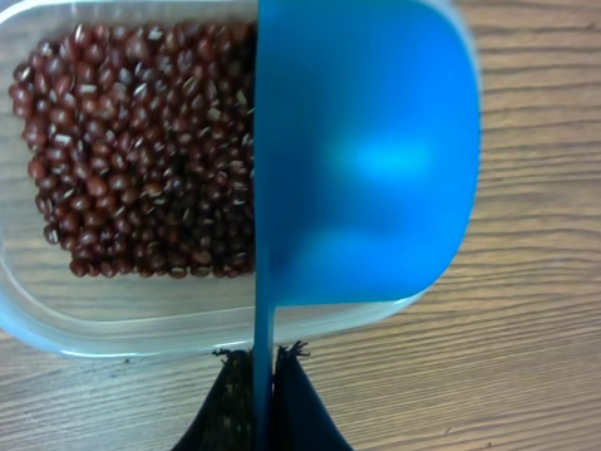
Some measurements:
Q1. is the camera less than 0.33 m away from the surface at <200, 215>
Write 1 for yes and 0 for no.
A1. 1

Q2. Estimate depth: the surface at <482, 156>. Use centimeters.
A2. Depth: 22.4 cm.

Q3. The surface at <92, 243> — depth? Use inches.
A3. 5.4 in, roughly.

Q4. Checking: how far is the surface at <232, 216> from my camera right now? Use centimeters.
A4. Looks like 15.3 cm.

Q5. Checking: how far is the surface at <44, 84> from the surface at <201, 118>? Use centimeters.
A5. My estimate is 5.0 cm.

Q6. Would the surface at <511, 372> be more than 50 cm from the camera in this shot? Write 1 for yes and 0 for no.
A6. 0

